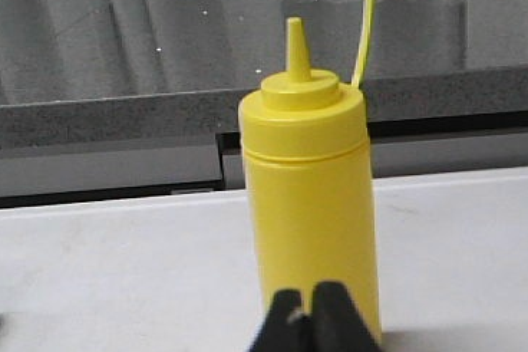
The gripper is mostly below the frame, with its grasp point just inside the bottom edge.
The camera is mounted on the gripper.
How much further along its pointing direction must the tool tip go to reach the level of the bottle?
19.8 centimeters.
